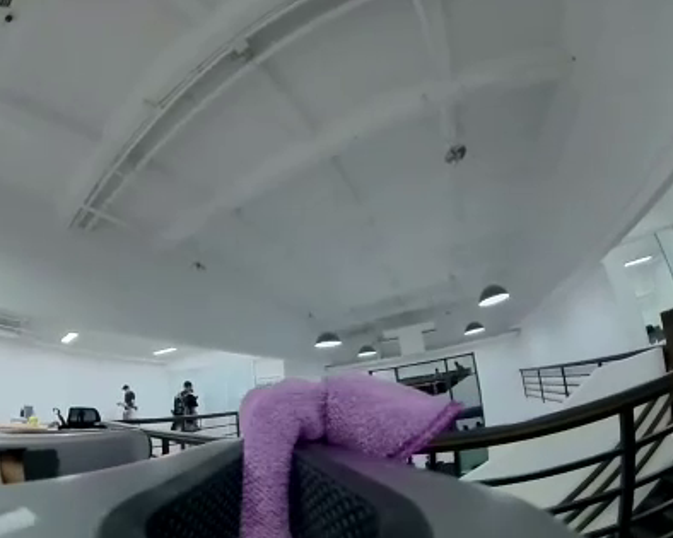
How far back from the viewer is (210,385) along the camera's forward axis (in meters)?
6.174

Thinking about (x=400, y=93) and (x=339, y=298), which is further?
(x=339, y=298)

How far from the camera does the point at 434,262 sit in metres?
5.358

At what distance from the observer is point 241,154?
250.3cm

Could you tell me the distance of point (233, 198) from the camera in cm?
285.3

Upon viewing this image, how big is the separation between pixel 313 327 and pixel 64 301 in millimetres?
5930

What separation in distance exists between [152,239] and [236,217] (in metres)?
1.333

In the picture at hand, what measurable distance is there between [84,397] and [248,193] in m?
7.098

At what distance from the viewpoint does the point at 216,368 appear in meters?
6.346

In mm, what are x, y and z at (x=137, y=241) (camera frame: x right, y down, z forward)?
(-2758, -488, 2976)

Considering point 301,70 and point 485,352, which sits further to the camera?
point 485,352

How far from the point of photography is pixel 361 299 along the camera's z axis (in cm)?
643.1

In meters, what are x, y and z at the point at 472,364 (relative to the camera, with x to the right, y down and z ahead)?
(4.351, 2.810, 7.602)

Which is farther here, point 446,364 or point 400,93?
point 446,364

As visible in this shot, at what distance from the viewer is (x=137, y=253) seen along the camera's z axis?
2942mm

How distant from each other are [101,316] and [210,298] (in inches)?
73.17

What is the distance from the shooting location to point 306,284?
5.443 m

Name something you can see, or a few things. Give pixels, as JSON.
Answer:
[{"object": "rail", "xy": [607, 405]}, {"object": "cloth", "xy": [269, 473]}]
